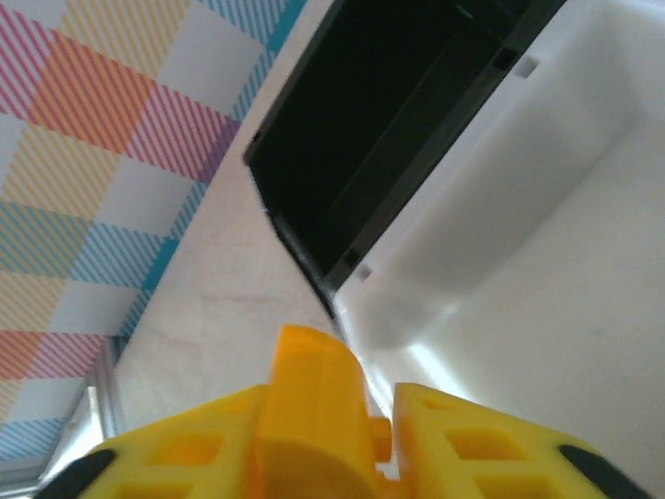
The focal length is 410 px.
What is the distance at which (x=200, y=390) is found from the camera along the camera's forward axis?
14.64 inches

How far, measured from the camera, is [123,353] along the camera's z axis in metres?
0.51

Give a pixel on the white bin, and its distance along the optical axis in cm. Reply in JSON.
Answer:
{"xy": [540, 208], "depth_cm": 18.5}

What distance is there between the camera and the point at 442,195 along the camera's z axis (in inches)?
5.76

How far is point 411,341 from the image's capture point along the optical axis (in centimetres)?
21.5

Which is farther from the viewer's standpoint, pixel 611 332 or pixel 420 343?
pixel 420 343

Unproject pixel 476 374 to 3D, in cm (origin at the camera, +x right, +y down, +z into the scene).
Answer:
(7.3, 6.1, 20.1)

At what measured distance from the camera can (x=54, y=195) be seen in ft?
1.41

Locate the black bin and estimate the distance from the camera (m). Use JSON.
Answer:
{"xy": [395, 135], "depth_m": 0.267}

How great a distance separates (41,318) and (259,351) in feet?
1.15

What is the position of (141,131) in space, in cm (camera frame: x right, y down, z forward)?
(-19.9, -12.8, 43.5)

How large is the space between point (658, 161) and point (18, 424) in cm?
77.0

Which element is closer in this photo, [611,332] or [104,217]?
[611,332]

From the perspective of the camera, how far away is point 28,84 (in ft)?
1.19

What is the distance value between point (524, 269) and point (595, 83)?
0.09m

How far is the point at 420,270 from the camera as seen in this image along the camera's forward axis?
169 millimetres

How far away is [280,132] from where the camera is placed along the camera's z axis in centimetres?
23.8

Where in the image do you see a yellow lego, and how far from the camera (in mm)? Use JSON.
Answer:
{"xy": [310, 385], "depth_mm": 75}

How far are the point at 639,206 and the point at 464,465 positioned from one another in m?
0.16

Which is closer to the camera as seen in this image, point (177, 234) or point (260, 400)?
point (260, 400)
